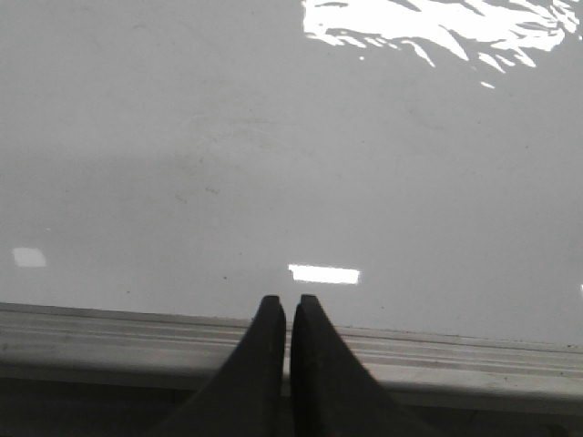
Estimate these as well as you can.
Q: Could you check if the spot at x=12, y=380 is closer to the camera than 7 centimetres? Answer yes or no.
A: no
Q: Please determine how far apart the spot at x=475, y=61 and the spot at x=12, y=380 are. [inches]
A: Just about 8.3 inches.
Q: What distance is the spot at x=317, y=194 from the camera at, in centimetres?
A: Estimated at 17.3 centimetres.
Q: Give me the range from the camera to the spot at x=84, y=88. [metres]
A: It's 0.170 metres away.
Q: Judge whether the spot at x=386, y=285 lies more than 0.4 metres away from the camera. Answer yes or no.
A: no
